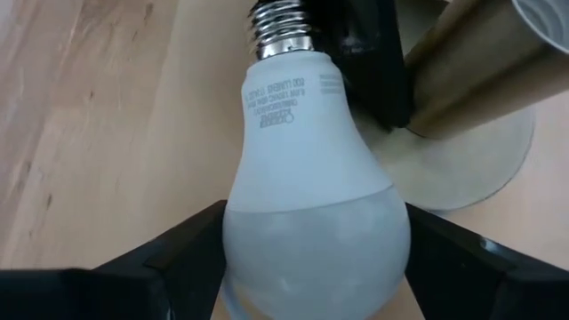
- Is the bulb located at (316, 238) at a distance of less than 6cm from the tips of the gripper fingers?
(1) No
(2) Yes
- 2
